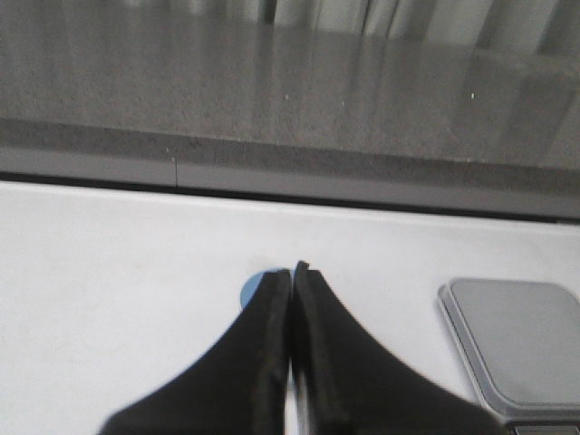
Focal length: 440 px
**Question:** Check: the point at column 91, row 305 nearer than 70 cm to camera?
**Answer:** Yes

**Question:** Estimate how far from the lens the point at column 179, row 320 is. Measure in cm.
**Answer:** 42.8 cm.

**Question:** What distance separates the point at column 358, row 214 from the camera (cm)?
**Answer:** About 60.4 cm.

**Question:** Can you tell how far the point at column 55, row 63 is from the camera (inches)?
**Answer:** It's roughly 26.2 in from the lens.

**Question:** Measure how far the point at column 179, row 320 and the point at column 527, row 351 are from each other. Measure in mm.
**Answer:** roughly 318 mm

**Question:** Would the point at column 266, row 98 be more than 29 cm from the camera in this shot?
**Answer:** Yes

